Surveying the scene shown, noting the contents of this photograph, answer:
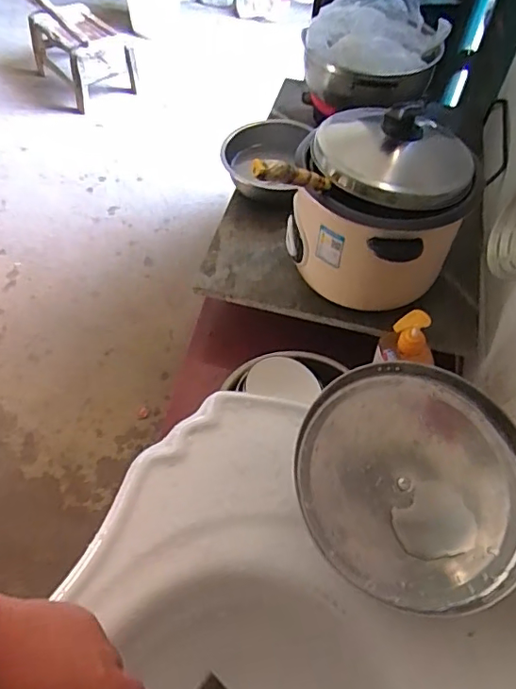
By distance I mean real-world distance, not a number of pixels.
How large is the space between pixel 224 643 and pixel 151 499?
153 millimetres

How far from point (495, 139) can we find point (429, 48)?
245mm

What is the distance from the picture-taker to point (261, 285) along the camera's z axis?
0.973 meters

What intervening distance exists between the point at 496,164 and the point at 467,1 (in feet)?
3.034

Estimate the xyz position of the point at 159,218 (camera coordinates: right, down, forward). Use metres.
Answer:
(-0.347, -0.446, 1.915)

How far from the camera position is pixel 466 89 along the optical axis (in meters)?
1.709

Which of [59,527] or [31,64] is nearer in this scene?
[59,527]

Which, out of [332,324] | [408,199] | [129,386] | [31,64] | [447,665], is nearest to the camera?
[447,665]

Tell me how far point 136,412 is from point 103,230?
2.355 feet

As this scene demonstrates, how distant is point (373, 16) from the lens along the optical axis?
109.0cm

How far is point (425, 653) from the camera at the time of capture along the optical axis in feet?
1.556

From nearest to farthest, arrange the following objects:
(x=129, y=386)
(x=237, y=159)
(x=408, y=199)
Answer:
(x=408, y=199), (x=237, y=159), (x=129, y=386)

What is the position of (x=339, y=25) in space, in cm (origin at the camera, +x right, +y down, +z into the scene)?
(16.4, -64.7, 110.1)

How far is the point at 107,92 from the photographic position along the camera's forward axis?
2.307 metres

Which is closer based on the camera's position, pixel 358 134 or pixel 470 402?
pixel 470 402

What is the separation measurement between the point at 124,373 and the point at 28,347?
0.956 feet

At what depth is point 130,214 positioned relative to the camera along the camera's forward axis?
6.422 ft

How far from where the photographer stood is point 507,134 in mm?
1041

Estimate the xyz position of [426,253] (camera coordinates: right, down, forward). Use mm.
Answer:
(245, -132, 789)

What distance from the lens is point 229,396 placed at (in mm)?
580

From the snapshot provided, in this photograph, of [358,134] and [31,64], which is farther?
[31,64]

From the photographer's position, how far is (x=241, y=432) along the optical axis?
1.824 feet

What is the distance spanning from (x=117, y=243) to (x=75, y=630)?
155.9 cm
